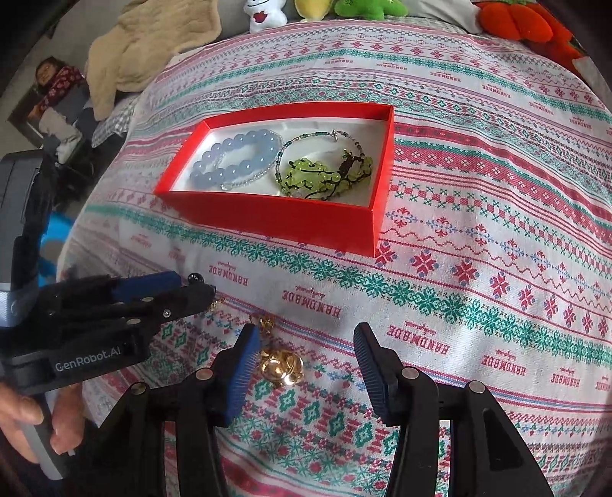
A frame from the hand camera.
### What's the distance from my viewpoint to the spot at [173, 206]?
178 millimetres

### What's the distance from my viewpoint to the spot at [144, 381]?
154 millimetres

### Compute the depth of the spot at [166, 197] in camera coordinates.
163 millimetres

